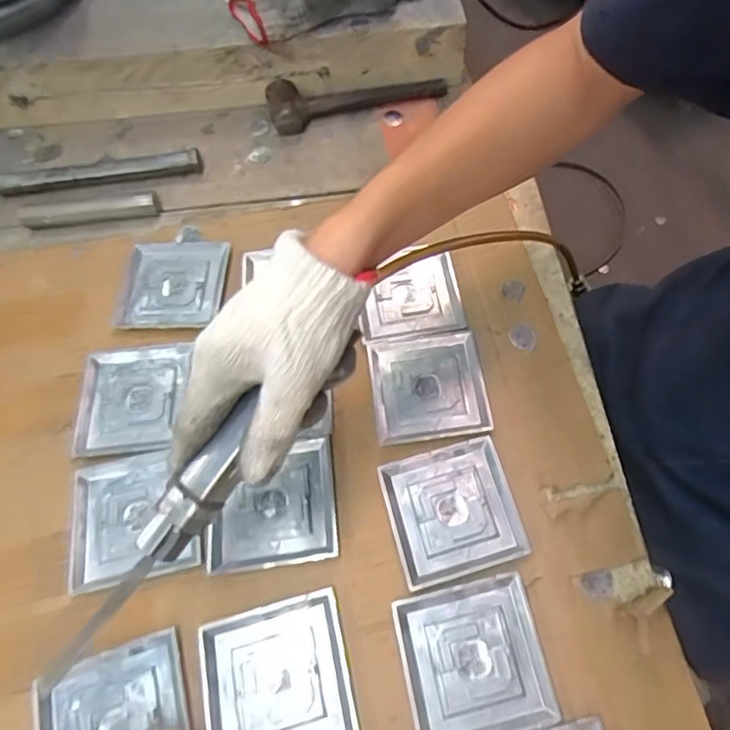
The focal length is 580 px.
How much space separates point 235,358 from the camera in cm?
32.9

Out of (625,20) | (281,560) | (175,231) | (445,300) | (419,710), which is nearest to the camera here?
(625,20)

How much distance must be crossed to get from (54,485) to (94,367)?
3.81 inches

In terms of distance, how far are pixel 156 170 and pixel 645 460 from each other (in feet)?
1.74

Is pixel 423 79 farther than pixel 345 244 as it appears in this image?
Yes

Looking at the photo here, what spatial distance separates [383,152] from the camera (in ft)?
1.97

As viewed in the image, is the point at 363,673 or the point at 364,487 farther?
the point at 364,487

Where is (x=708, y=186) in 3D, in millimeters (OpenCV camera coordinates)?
(837, -434, 1310)

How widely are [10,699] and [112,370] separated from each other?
9.10 inches

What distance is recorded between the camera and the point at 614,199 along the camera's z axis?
1.28m

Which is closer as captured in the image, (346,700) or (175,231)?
(346,700)

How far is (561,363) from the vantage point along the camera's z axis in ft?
1.54

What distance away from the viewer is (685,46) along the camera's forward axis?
297mm

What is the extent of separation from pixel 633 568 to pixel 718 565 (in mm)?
70

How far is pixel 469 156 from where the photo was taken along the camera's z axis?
1.173 ft

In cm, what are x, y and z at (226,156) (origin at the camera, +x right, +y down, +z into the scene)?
(-14.1, -21.7, 60.7)

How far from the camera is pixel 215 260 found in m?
0.54

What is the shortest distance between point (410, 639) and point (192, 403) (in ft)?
0.69

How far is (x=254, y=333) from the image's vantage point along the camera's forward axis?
12.62 inches

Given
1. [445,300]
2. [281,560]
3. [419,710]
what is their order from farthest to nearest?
[445,300], [281,560], [419,710]

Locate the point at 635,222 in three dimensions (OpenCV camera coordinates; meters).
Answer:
(0.644, -0.340, 1.302)

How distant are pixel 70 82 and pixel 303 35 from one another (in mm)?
241

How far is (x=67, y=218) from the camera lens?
58.2 cm
